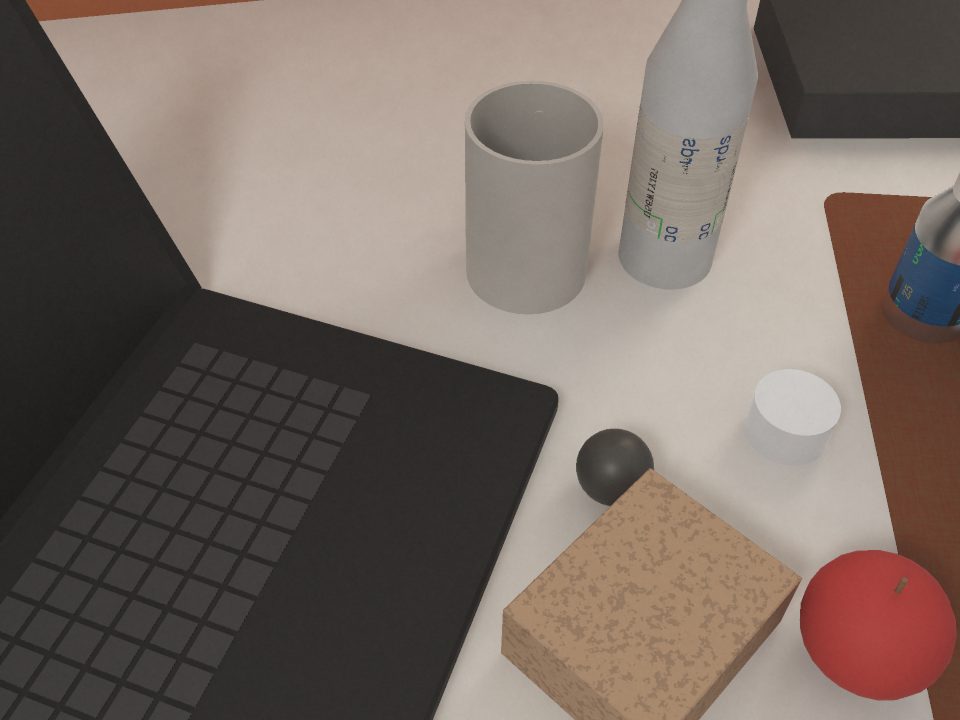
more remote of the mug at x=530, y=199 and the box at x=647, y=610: The mug
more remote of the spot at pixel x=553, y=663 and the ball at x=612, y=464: The ball at x=612, y=464
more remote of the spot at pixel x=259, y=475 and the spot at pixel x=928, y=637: The spot at pixel x=259, y=475
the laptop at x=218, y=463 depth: 52.8cm
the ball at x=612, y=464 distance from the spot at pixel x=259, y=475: 18.1cm
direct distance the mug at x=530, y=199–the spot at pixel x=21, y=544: 31.3cm
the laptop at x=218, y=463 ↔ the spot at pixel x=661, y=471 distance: 23.4cm
